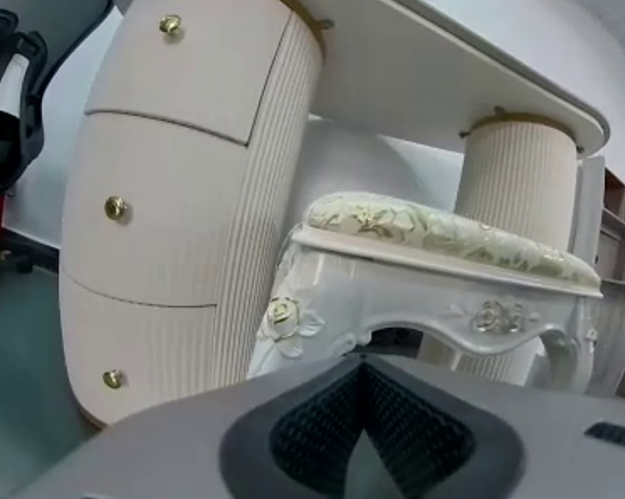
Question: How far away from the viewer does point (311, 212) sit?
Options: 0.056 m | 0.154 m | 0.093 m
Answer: 0.154 m

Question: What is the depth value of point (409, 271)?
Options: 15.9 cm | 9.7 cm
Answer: 15.9 cm

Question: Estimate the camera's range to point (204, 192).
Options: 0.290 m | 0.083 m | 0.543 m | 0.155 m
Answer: 0.290 m

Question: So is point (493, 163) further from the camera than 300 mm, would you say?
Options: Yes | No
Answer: Yes

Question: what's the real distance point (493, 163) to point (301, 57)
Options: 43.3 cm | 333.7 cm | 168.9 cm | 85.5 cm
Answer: 43.3 cm

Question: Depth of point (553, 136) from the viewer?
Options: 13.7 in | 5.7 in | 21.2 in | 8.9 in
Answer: 13.7 in

